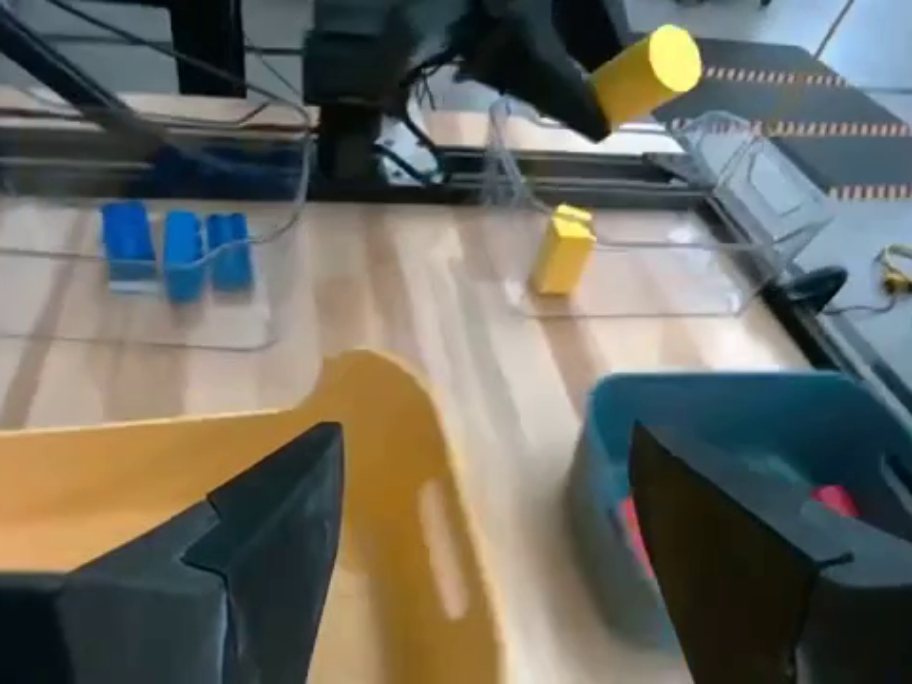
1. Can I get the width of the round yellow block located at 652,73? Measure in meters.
That'd be about 0.029 m.
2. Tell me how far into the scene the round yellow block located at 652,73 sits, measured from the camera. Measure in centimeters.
The camera is 26.2 cm from the round yellow block located at 652,73.
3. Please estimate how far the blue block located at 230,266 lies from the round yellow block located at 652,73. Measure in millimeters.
Estimated: 315 mm.
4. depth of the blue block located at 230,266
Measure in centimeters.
I'd say 45.8 cm.
